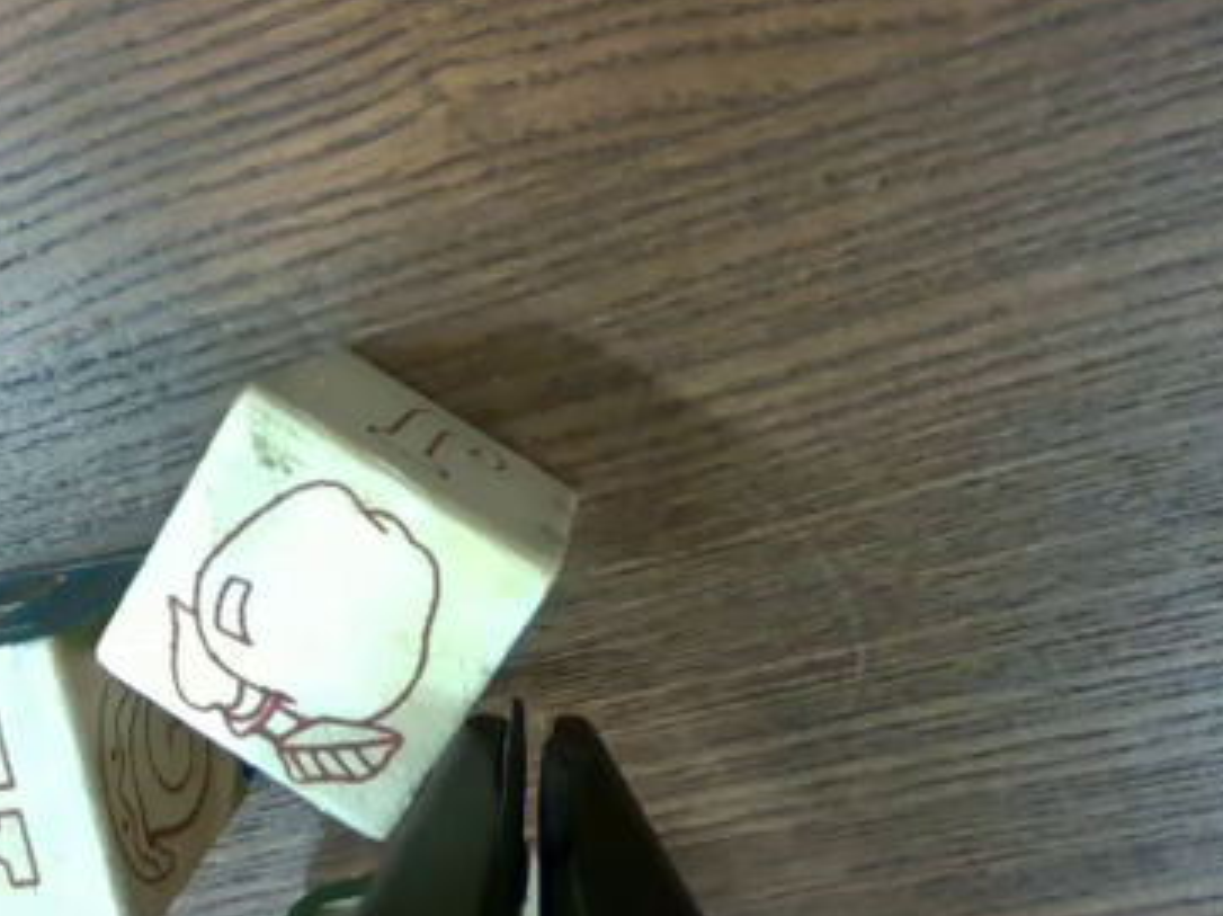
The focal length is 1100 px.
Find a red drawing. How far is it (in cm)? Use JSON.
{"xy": [305, 623], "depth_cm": 9.0}
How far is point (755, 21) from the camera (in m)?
0.110
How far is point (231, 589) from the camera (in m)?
0.090
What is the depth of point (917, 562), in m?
0.116
